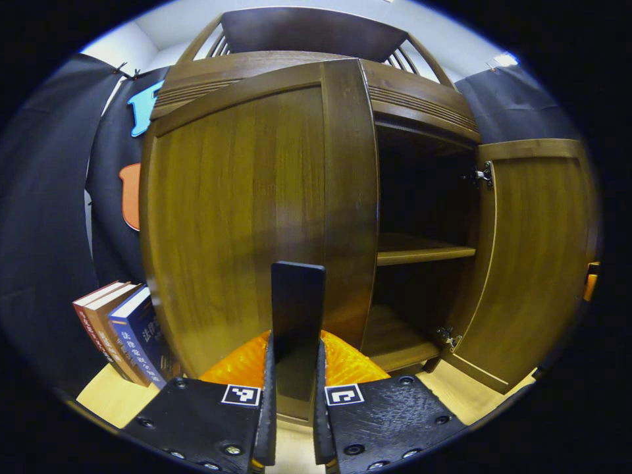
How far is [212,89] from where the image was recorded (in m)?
0.192

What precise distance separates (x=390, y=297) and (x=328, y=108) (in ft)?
2.280

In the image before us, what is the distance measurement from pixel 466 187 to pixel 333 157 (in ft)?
1.180

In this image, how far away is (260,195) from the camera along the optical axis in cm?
17.7

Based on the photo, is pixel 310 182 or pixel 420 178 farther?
pixel 420 178

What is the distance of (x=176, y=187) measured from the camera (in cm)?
19.6

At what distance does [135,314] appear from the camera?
25.9cm

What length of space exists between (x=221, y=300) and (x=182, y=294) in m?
0.068

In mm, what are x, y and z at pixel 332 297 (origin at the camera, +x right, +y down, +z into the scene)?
(14, 59, 173)

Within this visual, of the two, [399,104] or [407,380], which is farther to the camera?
[399,104]

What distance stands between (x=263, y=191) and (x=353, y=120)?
0.341ft

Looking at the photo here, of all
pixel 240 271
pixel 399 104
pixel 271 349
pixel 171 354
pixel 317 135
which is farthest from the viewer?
pixel 171 354

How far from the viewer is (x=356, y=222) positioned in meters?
0.160

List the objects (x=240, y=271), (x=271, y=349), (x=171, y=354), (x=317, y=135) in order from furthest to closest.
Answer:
(x=171, y=354) > (x=240, y=271) > (x=317, y=135) > (x=271, y=349)

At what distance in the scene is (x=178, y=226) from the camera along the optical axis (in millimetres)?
203

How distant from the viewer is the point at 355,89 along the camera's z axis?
0.136 m

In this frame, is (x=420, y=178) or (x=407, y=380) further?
(x=420, y=178)

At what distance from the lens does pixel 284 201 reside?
0.172 m

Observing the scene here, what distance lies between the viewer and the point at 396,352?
1.405 feet

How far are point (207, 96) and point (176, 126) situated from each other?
0.058m

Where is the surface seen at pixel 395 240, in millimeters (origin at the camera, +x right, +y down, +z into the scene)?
(175, 9, 442)

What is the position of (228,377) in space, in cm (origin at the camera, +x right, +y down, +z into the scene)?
(-4.1, 8.0, 7.6)

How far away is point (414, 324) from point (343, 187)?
57.7 cm
